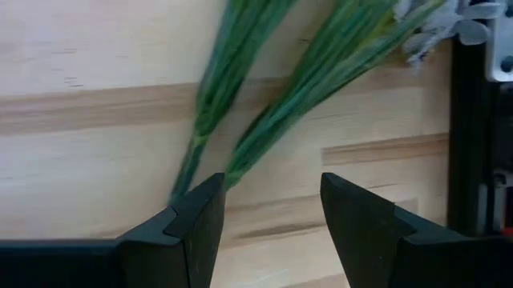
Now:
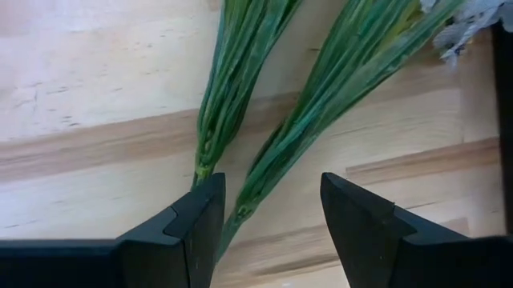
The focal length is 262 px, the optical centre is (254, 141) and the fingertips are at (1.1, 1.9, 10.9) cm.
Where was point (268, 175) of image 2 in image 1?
[255, 148]
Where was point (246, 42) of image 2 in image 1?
[246, 26]
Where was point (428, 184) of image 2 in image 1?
[390, 168]
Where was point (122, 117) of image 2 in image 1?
[124, 83]
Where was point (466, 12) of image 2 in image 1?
[431, 24]
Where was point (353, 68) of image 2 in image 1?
[335, 61]
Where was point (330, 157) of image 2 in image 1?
[309, 137]
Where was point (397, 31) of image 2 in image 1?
[375, 34]
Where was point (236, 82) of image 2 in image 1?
[236, 62]
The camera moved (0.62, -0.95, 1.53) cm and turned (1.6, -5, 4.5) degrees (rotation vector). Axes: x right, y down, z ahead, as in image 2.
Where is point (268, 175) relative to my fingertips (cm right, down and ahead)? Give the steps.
Match in image 1: (255, 148)
Lens distortion: small
With the camera's turn undone = (255, 148) rotated by (-1.6, 5, -4.5) degrees = (279, 154)
Shift in y = 154 - 175 = -21 px
Pixels from centre = 154 - 141 = 13 px
Depth = (focal length * move down - pixels from centre * move ahead) / shift = (262 * (-0.95) - 13 * 1.53) / (-21) = (-248.9 - 19.89) / (-21) = -268.79 / (-21) = 12.8 cm
Right of the camera = (x - centre x) * depth / focal length = (268 - 254) * 12.8 / 262 = 0.7 cm
Down from the camera = (y - centre y) * depth / focal length = (175 - 141) * 12.8 / 262 = 1.7 cm
Offset = (right, down, depth) - fingertips = (0.7, 1.7, 12.8) - (1.1, 1.9, 10.9) = (-0.4, -0.2, 1.9) cm
Is that point where the fingertips would close? no
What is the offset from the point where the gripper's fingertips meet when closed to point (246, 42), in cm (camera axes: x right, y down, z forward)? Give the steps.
Match in image 1: (246, 26)
Lens distortion: small
With the camera's turn undone = (246, 26) rotated by (-1.6, 5, -4.5) degrees = (260, 35)
Shift in x = 260 - 246 = 14 px
Pixels from centre = 260 - 254 = 6 px
Depth = (focal length * move right - pixels from centre * move ahead) / shift = (262 * 0.62 - 6 * 1.53) / 14 = (162.44 - 9.18) / 14 = 153.26 / 14 = 10.9 cm
Right of the camera = (x - centre x) * depth / focal length = (246 - 254) * 10.9 / 262 = -0.3 cm
Down from the camera = (y - centre y) * depth / focal length = (42 - 141) * 10.9 / 262 = -4.1 cm
Offset = (right, down, depth) - fingertips = (-0.3, -4.1, 10.9) - (1.1, 1.9, 10.9) = (-1.4, -6.0, 0.0) cm
Is that point where the fingertips would close? no
